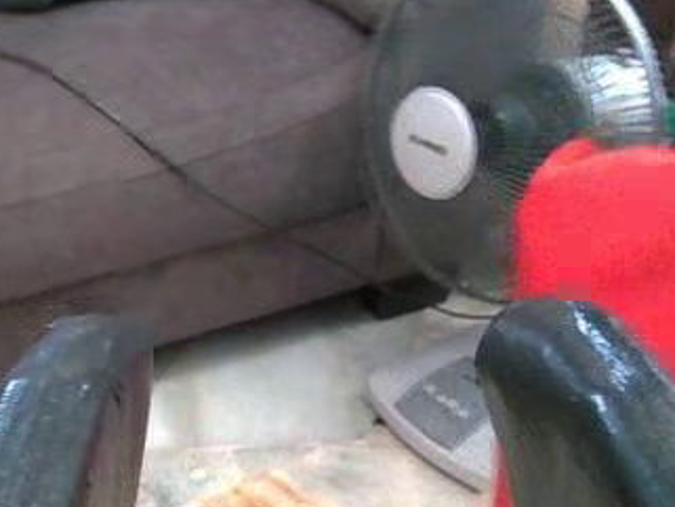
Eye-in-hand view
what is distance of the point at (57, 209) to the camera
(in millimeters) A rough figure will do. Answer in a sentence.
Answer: Along the camera's viewing axis, the point at (57, 209) is 838 millimetres out.
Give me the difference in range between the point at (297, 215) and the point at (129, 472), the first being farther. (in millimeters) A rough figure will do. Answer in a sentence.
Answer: Measured from the camera, the point at (297, 215) sits behind the point at (129, 472) by 897 millimetres.
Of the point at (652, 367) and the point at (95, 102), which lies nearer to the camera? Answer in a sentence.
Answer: Comparing the point at (652, 367) and the point at (95, 102), the smaller distance from the camera belongs to the point at (652, 367).
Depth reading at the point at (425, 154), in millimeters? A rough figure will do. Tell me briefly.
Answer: The camera depth at the point at (425, 154) is 790 millimetres.
